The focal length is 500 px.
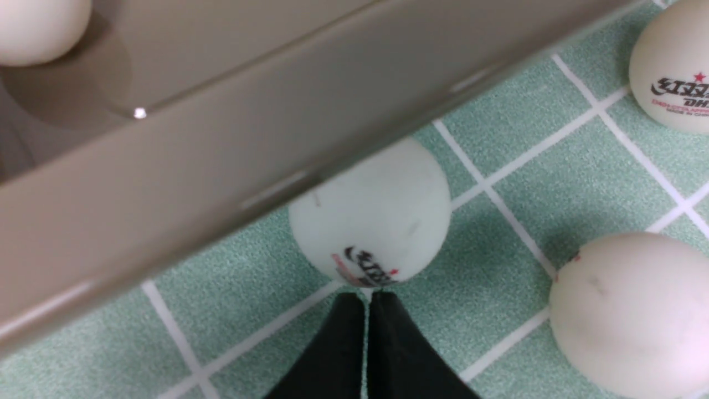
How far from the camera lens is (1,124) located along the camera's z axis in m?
0.14

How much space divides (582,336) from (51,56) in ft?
0.51

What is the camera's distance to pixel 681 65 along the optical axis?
136 millimetres

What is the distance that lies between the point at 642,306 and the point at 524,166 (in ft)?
0.19

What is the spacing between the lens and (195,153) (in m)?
0.06

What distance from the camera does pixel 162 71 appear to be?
0.15 m

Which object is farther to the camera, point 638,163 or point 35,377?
point 638,163

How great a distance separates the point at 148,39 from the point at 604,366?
0.15 m

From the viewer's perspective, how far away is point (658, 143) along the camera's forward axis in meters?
0.16

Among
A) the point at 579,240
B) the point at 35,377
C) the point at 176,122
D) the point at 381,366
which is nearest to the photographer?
the point at 176,122

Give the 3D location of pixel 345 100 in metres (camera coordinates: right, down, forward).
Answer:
(-0.001, -0.013, 0.061)

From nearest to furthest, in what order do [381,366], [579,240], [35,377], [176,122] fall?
[176,122] → [381,366] → [35,377] → [579,240]

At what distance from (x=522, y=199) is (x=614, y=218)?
28 mm

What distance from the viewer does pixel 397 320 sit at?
10.0 cm

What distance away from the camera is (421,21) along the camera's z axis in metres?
0.07

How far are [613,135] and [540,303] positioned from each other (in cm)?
6.1

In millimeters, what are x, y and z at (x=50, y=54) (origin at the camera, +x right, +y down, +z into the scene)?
(-85, -42, 139)

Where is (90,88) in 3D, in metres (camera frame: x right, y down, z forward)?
(-0.076, -0.033, 0.144)

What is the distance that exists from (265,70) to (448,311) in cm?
9.3

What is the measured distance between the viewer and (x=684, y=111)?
0.14 metres

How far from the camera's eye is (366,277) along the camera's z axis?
0.11 m

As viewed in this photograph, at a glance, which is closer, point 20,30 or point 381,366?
point 381,366

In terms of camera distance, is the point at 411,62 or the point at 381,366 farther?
the point at 381,366
